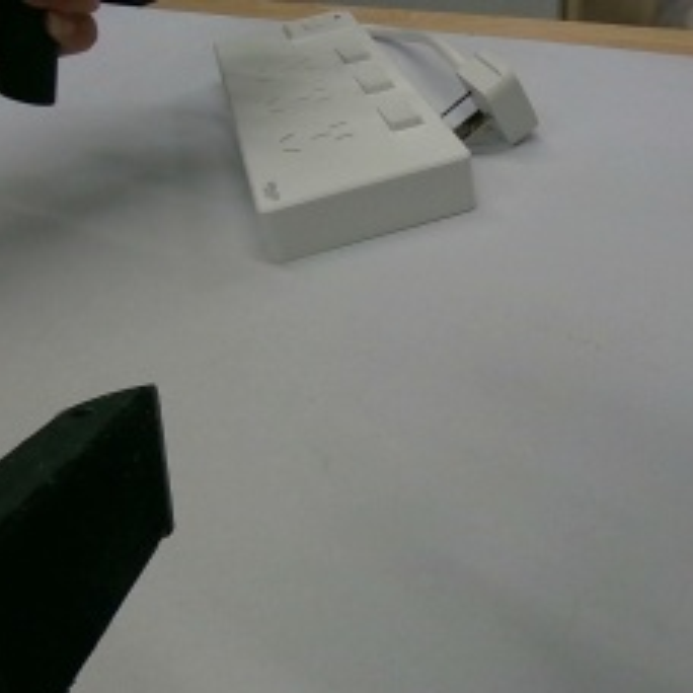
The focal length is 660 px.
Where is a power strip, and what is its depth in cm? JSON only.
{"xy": [357, 165], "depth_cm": 25.9}
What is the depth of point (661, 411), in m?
0.186
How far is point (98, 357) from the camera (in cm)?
23.5
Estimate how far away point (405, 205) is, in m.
0.261
